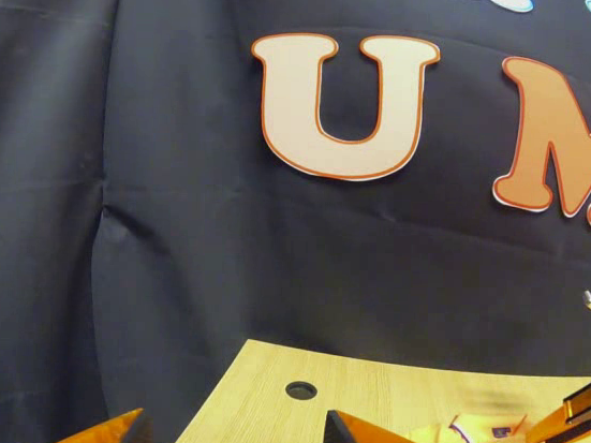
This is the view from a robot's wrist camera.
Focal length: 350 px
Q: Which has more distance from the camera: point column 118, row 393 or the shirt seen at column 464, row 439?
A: Point column 118, row 393.
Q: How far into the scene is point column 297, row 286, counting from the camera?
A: Roughly 69.0 cm.
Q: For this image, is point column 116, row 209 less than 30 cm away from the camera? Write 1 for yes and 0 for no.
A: 0
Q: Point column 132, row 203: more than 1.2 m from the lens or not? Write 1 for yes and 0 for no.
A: 0
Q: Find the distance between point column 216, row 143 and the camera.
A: Roughly 64.0 cm.
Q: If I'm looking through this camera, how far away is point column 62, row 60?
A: Roughly 46.0 cm.
